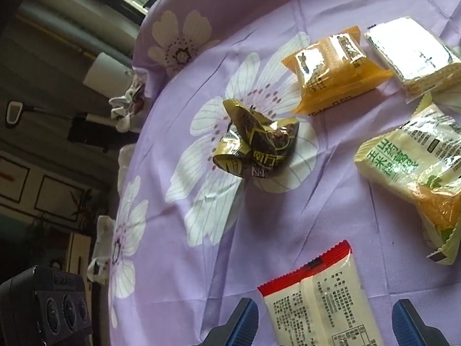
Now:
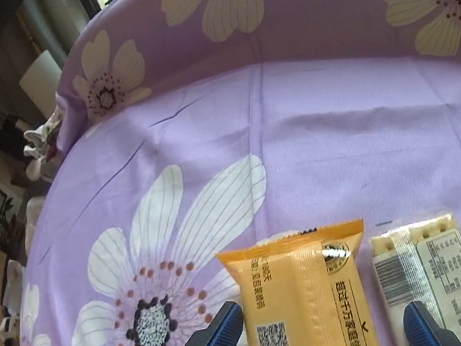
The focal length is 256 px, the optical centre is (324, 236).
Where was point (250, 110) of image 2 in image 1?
[295, 18]
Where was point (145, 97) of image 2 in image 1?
[215, 44]
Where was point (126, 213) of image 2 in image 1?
[220, 88]
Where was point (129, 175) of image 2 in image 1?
[220, 73]
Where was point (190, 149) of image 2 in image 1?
[261, 45]
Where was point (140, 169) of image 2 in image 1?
[228, 66]
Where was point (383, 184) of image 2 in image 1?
[375, 21]
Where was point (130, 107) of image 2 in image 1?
[207, 50]
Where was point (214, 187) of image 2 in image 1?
[279, 51]
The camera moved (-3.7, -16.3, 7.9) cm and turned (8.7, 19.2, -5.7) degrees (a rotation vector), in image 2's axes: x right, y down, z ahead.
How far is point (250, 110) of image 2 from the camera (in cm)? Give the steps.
In image 1: (295, 18)
Lens distortion: too large to triangulate
Depth ≈ 20.9 cm
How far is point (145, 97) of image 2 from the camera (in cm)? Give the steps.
In image 1: (215, 44)
Lens distortion: too large to triangulate
Depth ≈ 27.3 cm
